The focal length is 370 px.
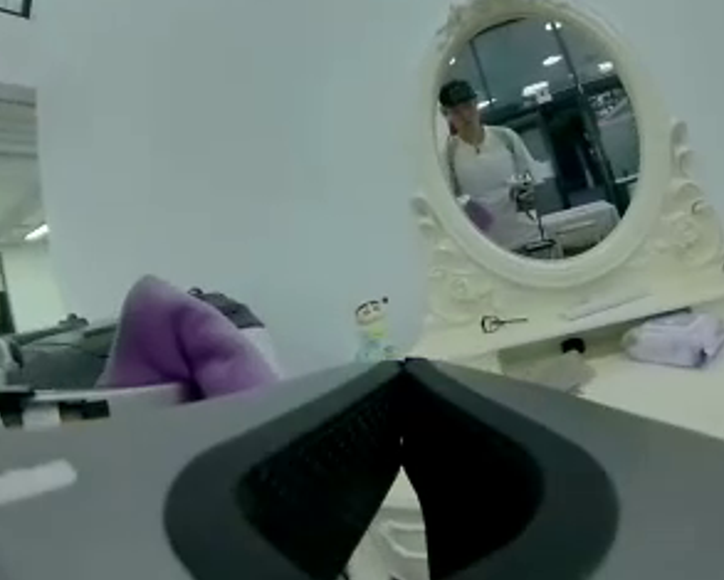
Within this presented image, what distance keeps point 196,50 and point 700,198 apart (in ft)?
4.723

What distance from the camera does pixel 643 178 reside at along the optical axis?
62.3 cm

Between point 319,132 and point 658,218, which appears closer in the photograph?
point 658,218

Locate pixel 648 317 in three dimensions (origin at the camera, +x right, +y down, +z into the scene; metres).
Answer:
(0.526, 0.079, 0.597)

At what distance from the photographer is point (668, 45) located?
511mm

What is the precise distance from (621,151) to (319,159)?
2.346 ft

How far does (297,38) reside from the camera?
2.748 feet

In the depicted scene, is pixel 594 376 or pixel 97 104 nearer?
pixel 594 376

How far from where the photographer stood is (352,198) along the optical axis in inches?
34.95

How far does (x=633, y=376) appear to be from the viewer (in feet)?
1.867

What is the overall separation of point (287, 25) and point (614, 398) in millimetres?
1129

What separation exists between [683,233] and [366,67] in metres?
0.807

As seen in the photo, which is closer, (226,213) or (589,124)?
(589,124)

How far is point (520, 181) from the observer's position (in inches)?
30.17

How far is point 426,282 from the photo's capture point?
86.8cm

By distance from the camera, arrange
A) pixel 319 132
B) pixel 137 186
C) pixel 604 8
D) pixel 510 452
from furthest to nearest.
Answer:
pixel 137 186, pixel 319 132, pixel 604 8, pixel 510 452

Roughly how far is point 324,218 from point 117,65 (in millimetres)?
1140

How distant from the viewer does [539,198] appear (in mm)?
759

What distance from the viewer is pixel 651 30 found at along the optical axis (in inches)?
20.30

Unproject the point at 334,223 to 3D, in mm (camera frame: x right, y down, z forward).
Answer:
(-69, -162, 922)

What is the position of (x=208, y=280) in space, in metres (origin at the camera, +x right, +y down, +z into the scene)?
(-0.473, -0.017, 1.151)

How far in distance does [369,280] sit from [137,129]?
1021 millimetres

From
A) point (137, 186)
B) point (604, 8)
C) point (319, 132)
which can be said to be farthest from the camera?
point (137, 186)
